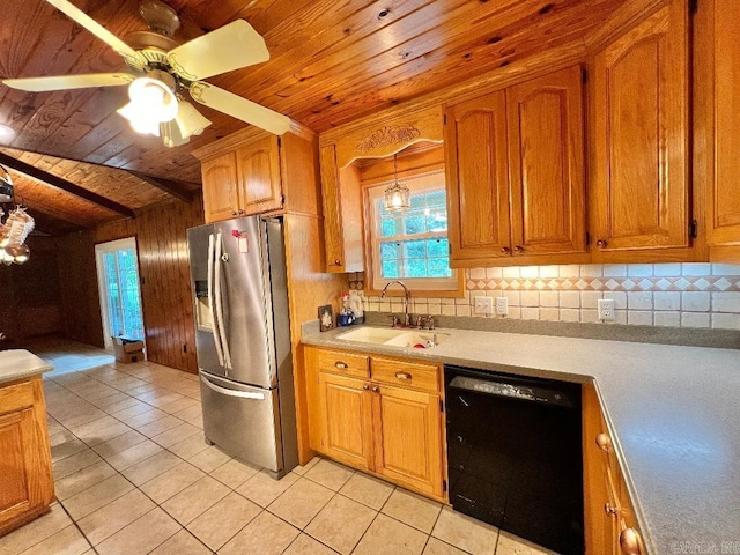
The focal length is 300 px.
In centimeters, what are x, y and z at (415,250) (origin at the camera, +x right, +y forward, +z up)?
(36, 241, 22)

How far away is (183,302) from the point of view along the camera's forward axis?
421 centimetres

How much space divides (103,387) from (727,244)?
5602 millimetres

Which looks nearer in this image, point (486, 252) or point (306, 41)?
point (306, 41)

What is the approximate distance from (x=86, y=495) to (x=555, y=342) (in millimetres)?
3051

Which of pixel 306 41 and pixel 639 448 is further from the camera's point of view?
pixel 306 41

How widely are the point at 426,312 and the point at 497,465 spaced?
1.05 meters

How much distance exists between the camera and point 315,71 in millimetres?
1559

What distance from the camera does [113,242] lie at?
17.6 ft

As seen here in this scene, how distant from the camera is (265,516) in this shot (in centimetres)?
173

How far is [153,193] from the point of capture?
13.3ft

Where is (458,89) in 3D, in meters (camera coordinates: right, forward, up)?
(0.50, 1.72, 1.06)

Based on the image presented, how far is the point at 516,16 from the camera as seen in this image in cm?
126

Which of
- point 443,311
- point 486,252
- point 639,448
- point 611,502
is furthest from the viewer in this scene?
point 443,311

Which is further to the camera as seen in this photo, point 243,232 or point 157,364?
point 157,364

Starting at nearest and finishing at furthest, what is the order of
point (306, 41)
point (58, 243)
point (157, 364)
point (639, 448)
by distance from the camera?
point (639, 448), point (306, 41), point (157, 364), point (58, 243)

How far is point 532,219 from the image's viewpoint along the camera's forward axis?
158cm

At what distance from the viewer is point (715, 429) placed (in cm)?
81

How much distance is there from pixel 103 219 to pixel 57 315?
3635 millimetres

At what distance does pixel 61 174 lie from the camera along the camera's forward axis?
3.73m

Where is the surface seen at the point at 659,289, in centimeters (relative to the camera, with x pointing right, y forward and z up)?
(147, 155, -6)

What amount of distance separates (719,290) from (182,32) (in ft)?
8.69

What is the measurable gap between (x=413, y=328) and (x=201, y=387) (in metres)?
1.75
